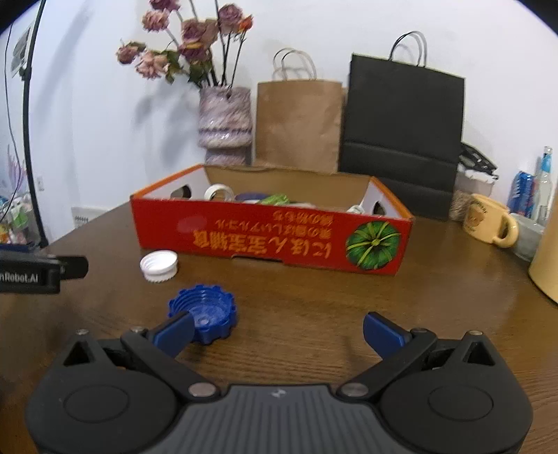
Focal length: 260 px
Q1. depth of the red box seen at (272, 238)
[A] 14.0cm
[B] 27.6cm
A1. B

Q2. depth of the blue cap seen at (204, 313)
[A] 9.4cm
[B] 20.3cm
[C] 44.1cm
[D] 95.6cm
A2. B

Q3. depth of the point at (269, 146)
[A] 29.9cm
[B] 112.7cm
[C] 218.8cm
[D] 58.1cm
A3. D

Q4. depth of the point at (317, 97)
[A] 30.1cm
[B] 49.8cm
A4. B

